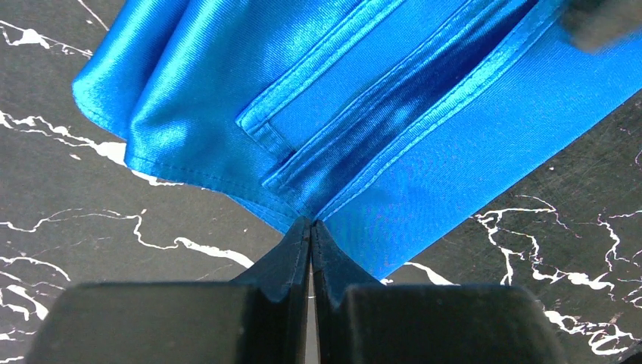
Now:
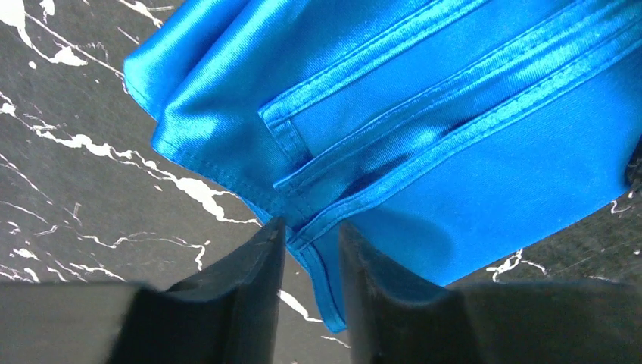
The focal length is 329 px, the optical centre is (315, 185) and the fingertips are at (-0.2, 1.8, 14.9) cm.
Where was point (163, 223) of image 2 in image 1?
[88, 196]
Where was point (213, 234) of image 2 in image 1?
[149, 201]
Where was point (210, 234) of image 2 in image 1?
[146, 202]
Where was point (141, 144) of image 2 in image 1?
[45, 107]
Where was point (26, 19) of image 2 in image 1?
out of view
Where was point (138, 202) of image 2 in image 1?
[54, 176]
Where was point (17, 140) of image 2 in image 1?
out of view
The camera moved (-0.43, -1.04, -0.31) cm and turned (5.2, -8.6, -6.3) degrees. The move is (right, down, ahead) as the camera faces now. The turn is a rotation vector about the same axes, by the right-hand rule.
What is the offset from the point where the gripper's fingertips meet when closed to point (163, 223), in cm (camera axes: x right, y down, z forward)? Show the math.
In image 1: (88, 196)
Lens distortion: small
With the camera's turn undone = (88, 196) rotated by (-5.2, 8.6, 6.3) degrees = (152, 203)
Parallax in y = 203 - 223 = -20 px
Pixels from centre = 203 - 185 = 18 px
Depth = (focal length * move down - pixels from centre * move ahead) / parallax = (329 * (-1.04) - 18 * (-0.31)) / (-20) = (-342.16 - (-5.58)) / (-20) = -336.58 / (-20) = 16.8 cm
Right of the camera = (x - centre x) * depth / focal length = (163 - 315) * 16.8 / 329 = -7.8 cm
Down from the camera = (y - centre y) * depth / focal length = (223 - 185) * 16.8 / 329 = 1.9 cm
Offset = (right, down, depth) - fingertips = (-7.8, 1.9, 16.8) - (-0.2, 1.8, 14.9) = (-7.6, 0.1, 1.9) cm
If I closed now, would that point be between the fingertips? no
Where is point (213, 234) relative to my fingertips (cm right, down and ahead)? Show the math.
In image 1: (149, 201)
Lens distortion: small
With the camera's turn undone = (149, 201) rotated by (-5.2, 8.6, 6.3) degrees = (204, 214)
Parallax in y = 214 - 234 = -20 px
Pixels from centre = 214 - 185 = 29 px
Depth = (focal length * move down - pixels from centre * move ahead) / parallax = (329 * (-1.04) - 29 * (-0.31)) / (-20) = (-342.16 - (-8.99)) / (-20) = -333.17 / (-20) = 16.7 cm
Right of the camera = (x - centre x) * depth / focal length = (213 - 315) * 16.7 / 329 = -5.2 cm
Down from the camera = (y - centre y) * depth / focal length = (234 - 185) * 16.7 / 329 = 2.5 cm
Offset = (right, down, depth) - fingertips = (-5.2, 2.5, 16.7) - (-0.2, 1.8, 14.9) = (-5.0, 0.7, 1.8) cm
If I closed now, would that point be between the fingertips? maybe
